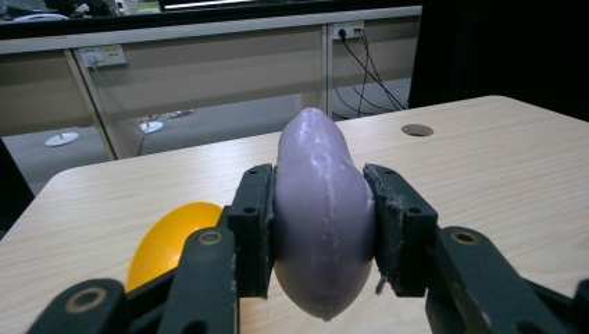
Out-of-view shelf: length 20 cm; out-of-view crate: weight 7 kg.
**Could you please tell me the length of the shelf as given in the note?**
20 cm

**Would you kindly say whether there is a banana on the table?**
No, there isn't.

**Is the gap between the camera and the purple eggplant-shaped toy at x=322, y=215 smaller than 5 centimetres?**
no

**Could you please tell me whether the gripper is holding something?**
Yes, the gripper is holding something between its jaws.

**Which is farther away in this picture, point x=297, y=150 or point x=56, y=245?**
point x=56, y=245

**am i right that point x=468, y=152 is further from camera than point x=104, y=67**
no

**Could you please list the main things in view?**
Purple object, gripper, yellow item, table, cables, wall sockets

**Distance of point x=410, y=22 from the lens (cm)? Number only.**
179.1

